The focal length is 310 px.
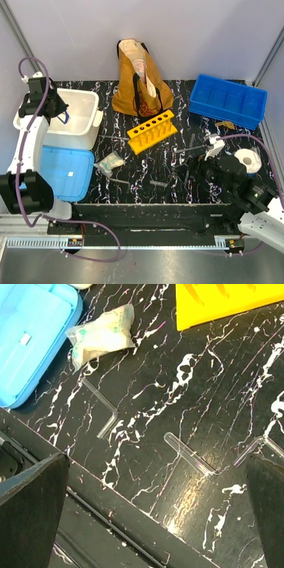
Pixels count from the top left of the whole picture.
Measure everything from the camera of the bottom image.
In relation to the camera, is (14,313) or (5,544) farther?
(14,313)

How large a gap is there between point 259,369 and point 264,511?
255 mm

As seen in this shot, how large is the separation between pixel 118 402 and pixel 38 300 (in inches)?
11.67

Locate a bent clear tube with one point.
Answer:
(113, 415)

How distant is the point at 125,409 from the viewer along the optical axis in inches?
16.56

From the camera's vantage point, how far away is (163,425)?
384mm

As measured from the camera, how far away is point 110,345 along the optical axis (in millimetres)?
423

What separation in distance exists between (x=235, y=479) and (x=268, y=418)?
0.246 ft

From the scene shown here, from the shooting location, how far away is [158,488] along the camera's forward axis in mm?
365

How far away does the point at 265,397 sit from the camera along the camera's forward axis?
327mm

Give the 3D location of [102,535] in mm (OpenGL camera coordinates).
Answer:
(-49, -137, -385)

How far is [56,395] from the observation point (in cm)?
49.7

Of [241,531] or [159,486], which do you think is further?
[159,486]

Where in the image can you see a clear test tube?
(193,454)

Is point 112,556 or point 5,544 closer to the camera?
point 5,544

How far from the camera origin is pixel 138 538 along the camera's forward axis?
0.378 meters

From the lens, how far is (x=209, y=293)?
383 mm

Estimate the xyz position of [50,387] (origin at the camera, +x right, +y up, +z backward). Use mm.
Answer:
(-149, 64, -509)

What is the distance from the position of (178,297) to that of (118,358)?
12.0 centimetres
